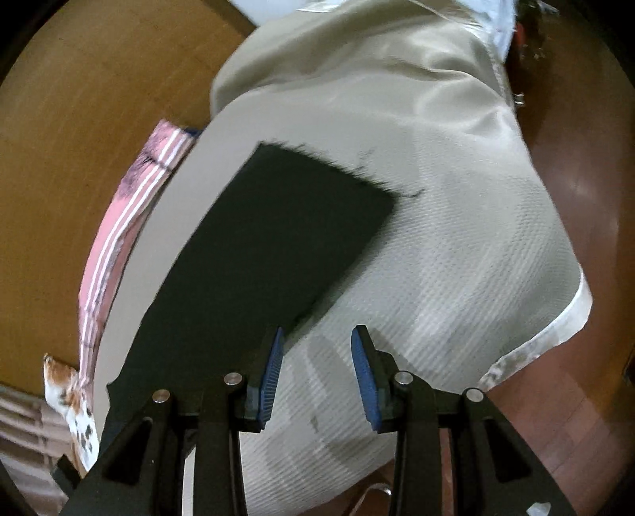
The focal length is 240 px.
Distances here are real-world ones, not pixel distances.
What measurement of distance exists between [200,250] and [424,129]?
240 mm

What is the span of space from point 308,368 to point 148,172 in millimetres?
524

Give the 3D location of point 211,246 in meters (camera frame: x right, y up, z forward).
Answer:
(-0.105, 0.023, 0.231)

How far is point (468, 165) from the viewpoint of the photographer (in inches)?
4.66

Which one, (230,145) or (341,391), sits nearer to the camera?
(341,391)

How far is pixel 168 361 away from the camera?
21.7cm

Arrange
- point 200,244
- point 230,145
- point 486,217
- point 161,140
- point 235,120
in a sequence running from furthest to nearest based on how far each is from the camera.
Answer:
point 161,140 → point 235,120 → point 230,145 → point 200,244 → point 486,217

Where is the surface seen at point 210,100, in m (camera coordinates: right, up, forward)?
(-0.259, 0.418, 0.457)

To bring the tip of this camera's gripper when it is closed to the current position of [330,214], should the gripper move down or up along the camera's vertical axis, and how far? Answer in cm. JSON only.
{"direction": "up", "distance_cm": 7.4}

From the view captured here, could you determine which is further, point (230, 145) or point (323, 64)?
point (323, 64)

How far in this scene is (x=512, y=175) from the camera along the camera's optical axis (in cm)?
10.1

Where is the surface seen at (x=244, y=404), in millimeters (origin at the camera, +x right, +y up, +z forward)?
(-24, -45, 70)

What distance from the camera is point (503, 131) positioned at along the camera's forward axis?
6.51 inches

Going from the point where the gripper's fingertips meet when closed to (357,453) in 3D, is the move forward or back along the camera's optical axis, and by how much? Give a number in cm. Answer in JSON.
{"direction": "back", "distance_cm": 2.7}

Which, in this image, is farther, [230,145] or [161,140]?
[161,140]

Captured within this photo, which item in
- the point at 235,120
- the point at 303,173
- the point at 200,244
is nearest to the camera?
the point at 303,173

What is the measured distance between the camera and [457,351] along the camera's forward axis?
0.096m

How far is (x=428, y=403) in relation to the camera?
6.2 centimetres

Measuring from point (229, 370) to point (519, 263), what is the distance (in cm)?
19.8

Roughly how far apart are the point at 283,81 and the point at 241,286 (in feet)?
1.552

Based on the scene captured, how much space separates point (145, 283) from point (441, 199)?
1.364 feet

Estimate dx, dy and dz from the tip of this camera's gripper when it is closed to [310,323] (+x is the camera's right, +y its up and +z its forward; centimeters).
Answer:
(-0.4, 0.4, 1.5)

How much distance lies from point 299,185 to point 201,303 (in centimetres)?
13.8

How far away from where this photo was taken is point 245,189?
23.1 centimetres

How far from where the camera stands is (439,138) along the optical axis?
0.442 feet

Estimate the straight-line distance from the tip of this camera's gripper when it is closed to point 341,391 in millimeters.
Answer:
34

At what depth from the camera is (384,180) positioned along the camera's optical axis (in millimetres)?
147
